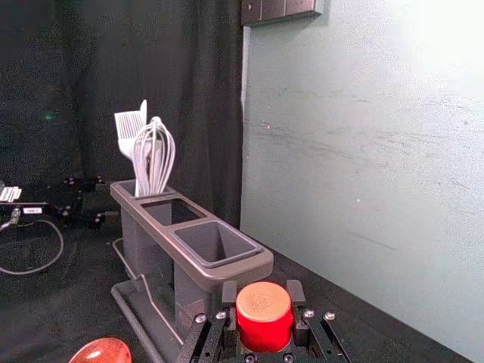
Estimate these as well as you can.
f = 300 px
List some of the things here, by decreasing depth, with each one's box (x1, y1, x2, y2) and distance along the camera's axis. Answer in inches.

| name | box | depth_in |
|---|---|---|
| white whisk | [132, 116, 175, 197] | 13.2 |
| gray utensil holder | [110, 181, 273, 336] | 9.4 |

